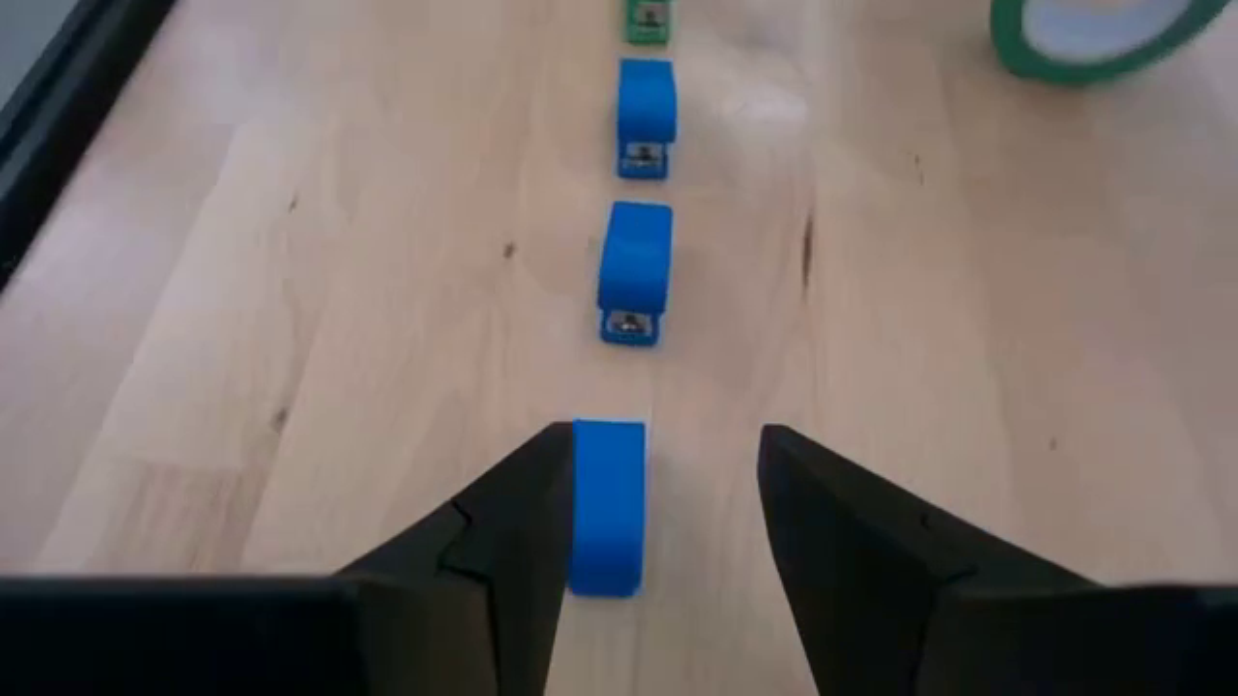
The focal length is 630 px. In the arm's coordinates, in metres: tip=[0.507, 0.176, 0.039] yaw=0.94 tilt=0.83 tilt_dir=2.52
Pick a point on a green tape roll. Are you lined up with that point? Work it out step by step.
Green tape roll: pixel (1064, 41)
Spot straight below the gripper: (659, 514)
Gap right in the picture ≈ 0.138 m
Gap up in the picture ≈ 0.153 m
Picture right, in the arm's axes = (cos(yaw), sin(yaw)) = (cos(0.94), sin(0.94)) = (0.590, 0.808)
Picture up, in the arm's axes = (-sin(yaw), cos(yaw)) = (-0.808, 0.590)
Move = gap right × picture right + gap up × picture up = 0.138 × (0.590, 0.808) + 0.153 × (-0.808, 0.590) = (-0.042, 0.202) m
Goal = tip + move = (0.507, 0.176) + (-0.042, 0.202) = (0.465, 0.378) m
Length of the move = √((-0.042)² + 0.202²) = 0.206 m
Lined up (within 0.02 m)? 0.206 ≥ 0.02, so no
